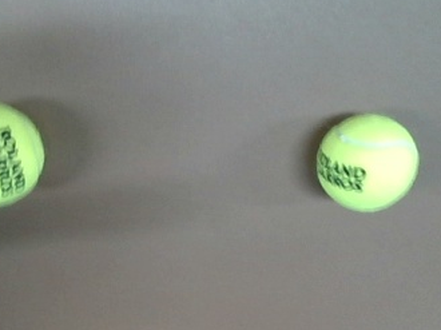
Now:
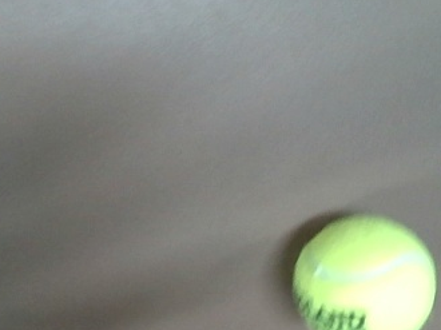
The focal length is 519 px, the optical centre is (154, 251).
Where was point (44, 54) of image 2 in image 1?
out of view
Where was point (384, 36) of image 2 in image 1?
out of view
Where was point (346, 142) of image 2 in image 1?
[385, 60]
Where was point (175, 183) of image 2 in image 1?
[259, 51]
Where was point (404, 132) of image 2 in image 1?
[425, 66]
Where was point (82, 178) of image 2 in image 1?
[196, 24]
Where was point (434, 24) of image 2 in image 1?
out of view
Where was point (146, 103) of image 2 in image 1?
out of view
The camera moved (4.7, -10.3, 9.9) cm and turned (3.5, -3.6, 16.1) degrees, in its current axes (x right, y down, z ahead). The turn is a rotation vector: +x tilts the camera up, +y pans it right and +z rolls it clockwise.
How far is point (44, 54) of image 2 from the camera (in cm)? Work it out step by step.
Same point in image 1: out of view, so can't triangulate
Depth by eye: about 24.0 cm
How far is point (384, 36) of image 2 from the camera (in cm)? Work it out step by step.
Same point in image 1: out of view, so can't triangulate
Depth by eye: about 25.3 cm
